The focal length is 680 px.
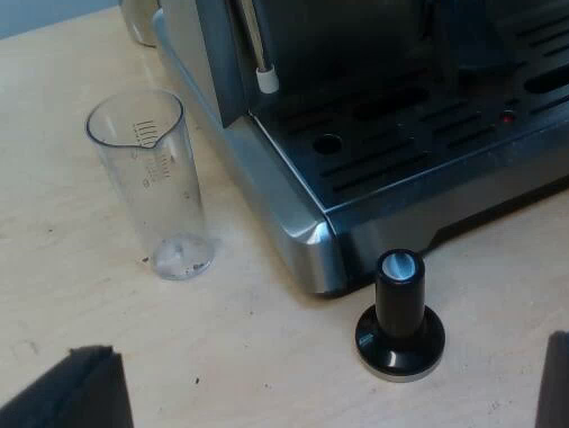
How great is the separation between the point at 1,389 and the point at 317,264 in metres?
0.193

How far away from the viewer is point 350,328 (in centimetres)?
39.3

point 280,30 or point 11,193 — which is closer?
point 280,30

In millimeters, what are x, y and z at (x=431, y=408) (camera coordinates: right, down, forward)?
(77, 102, 352)

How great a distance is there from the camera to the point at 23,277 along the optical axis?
1.488 ft

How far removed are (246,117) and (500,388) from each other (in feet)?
0.764

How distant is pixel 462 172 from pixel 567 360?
30.5 centimetres

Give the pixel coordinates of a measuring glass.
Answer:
(154, 193)

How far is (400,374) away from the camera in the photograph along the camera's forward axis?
14.21 inches

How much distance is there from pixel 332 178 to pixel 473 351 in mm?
128

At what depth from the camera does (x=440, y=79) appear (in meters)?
0.467

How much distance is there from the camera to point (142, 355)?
398 millimetres

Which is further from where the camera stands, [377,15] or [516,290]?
[377,15]

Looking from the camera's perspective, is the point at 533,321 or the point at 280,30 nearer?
the point at 533,321

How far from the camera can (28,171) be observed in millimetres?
532

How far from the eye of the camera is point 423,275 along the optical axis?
33.1cm

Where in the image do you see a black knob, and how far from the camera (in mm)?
[399,317], 345 mm

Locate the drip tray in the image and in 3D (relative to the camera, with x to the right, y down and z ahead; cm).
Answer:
[452,131], at (10.5, -5.2, 42.5)

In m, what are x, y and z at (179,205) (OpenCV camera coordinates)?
(-0.060, -0.005, 0.395)

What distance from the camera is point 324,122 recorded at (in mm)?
444
